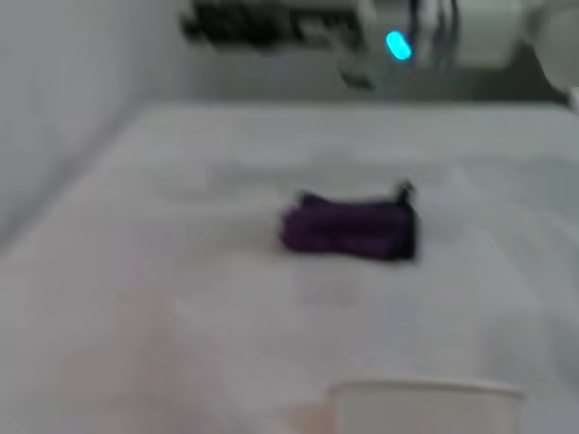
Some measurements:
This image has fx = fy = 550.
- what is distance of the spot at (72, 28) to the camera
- 24.4 inches
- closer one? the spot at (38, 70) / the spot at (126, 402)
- the spot at (126, 402)
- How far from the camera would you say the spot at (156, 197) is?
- 23.3 inches
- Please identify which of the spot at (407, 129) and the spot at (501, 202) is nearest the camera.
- the spot at (501, 202)
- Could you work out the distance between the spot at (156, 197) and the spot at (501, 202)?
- 14.2 inches
